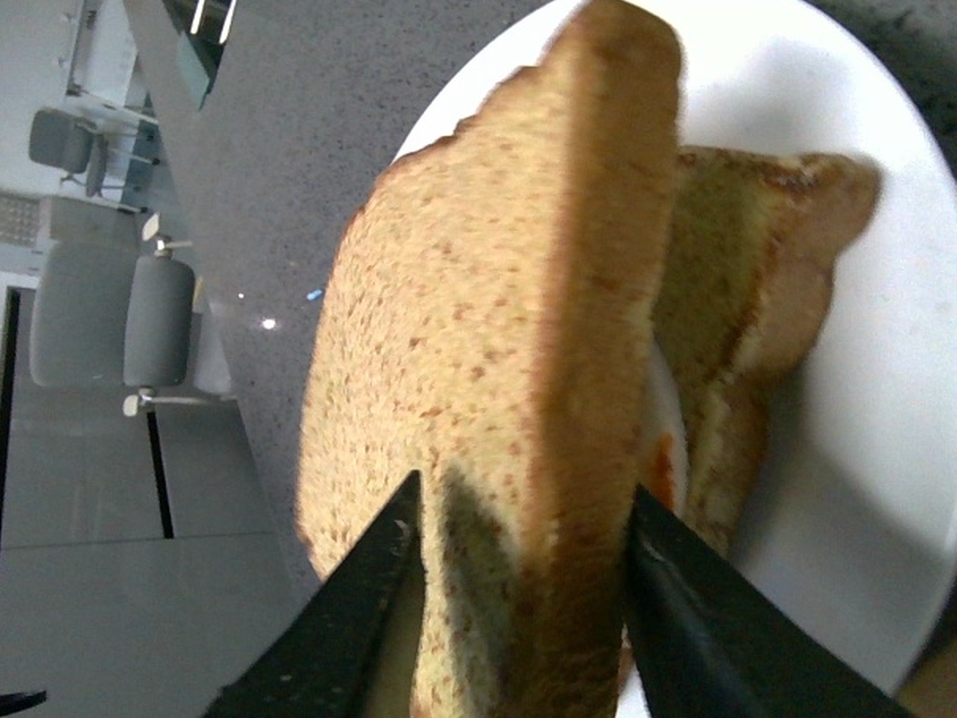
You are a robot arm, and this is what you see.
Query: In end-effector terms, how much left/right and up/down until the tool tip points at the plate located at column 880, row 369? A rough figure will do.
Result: Right by 62 mm, up by 16 mm
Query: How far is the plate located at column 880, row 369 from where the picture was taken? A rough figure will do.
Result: 101 mm
